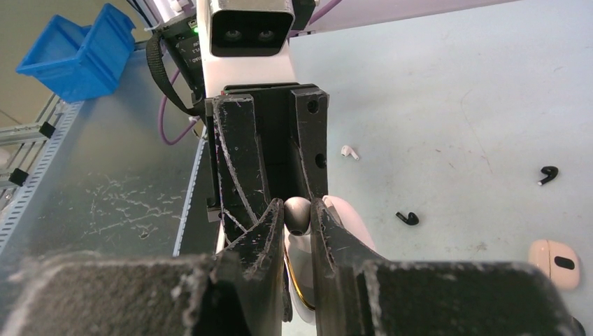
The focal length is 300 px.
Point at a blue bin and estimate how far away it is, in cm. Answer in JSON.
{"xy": [75, 59], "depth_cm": 62.0}
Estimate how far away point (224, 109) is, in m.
0.160
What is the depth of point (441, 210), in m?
0.411
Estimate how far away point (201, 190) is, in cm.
50.4
